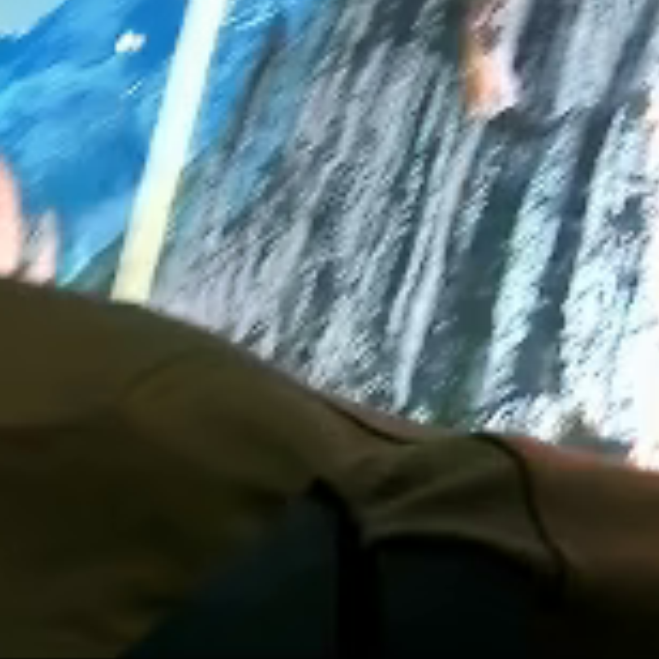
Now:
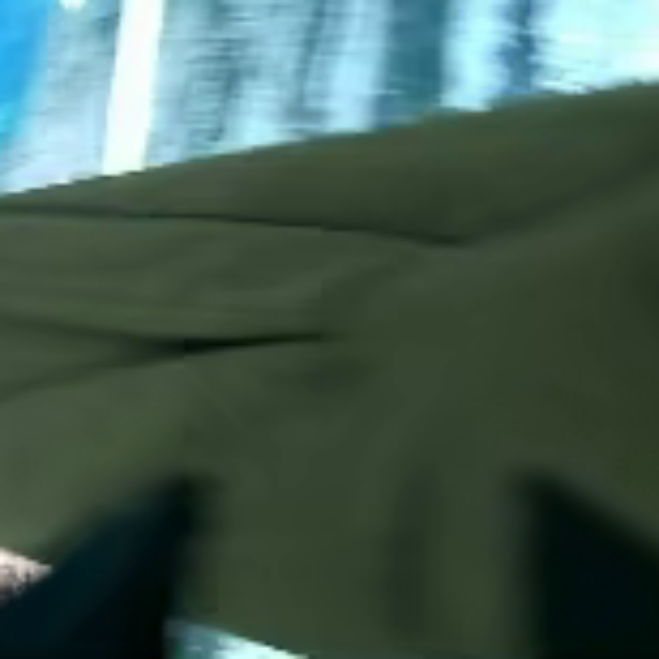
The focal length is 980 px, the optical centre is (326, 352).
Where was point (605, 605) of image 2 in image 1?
on the gripper
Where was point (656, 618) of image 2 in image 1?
on the gripper
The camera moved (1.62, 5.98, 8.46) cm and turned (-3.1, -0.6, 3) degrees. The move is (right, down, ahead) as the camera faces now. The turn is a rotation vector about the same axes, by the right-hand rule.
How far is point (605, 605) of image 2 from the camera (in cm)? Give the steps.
Match in image 1: it moves with the camera, so can't triangulate
Depth by eye ≈ 11.2 cm
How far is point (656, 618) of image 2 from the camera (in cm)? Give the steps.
Match in image 1: it moves with the camera, so can't triangulate
Depth by eye ≈ 10.8 cm
